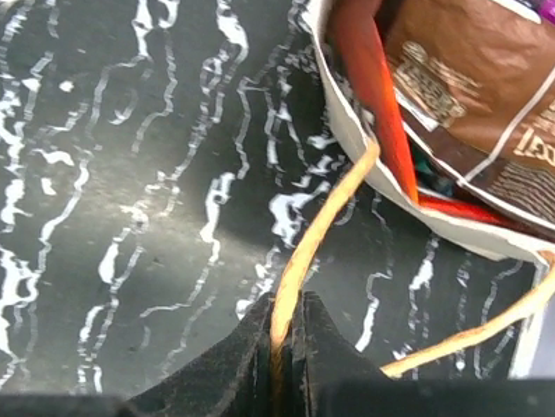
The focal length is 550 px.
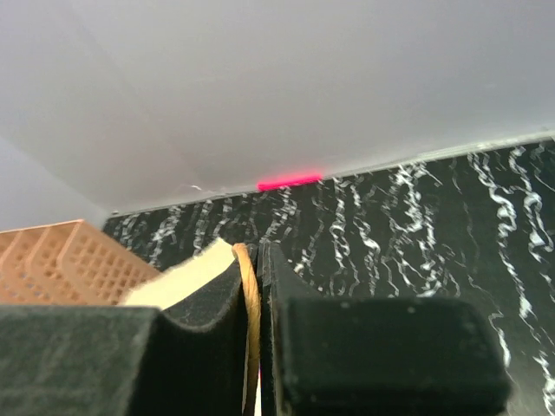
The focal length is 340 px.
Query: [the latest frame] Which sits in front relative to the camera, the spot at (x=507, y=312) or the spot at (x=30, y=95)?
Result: the spot at (x=507, y=312)
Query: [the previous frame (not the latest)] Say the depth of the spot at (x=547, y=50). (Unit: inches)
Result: ~10.8 in
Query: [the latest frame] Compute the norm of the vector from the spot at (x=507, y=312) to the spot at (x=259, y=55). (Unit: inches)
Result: ~21.4 in
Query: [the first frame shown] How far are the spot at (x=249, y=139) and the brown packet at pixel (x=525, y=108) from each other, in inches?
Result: ~7.6 in
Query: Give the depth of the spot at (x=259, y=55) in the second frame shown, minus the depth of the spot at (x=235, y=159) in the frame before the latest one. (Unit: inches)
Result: 6.8 in
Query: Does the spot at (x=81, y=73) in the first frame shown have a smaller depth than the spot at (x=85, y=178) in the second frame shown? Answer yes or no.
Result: yes
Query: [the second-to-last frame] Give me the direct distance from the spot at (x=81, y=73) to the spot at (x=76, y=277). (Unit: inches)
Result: ~5.4 in
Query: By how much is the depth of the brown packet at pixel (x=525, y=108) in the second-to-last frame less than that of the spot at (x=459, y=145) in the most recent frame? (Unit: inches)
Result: 14.1 in
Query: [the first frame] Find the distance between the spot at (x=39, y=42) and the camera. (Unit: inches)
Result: ~14.8 in
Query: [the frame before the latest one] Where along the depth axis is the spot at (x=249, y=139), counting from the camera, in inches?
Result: ~16.1 in
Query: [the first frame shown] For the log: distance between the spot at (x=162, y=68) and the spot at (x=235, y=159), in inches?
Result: ~3.1 in
